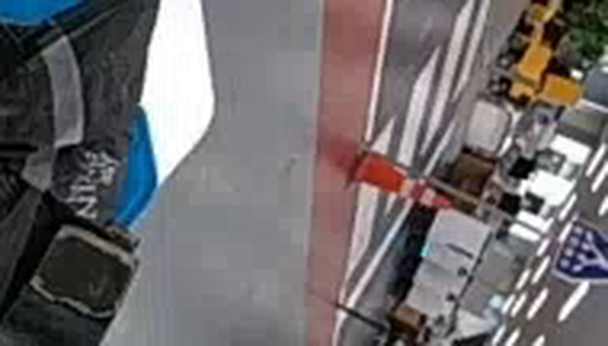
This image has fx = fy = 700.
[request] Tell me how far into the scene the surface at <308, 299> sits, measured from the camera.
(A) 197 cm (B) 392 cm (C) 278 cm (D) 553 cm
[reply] (D)
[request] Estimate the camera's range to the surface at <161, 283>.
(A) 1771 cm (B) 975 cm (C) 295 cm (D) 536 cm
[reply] (C)
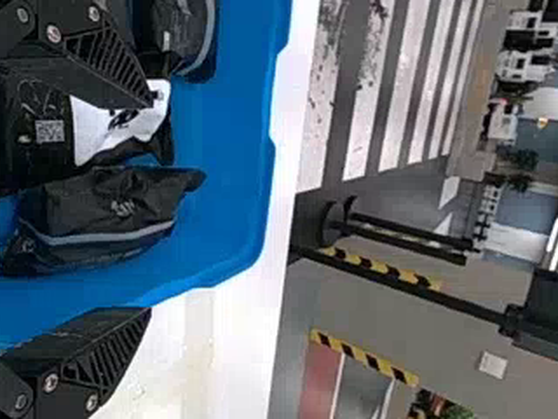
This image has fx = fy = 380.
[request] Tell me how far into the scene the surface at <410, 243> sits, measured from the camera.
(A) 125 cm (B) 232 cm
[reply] (B)
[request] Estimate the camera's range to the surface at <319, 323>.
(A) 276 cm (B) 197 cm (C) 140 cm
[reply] (A)
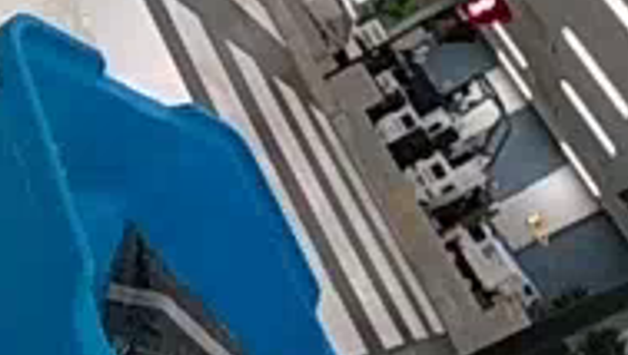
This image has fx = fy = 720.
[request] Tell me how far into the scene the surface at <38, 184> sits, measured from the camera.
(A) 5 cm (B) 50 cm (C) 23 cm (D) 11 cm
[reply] (C)
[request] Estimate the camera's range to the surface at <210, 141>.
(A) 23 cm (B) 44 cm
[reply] (B)
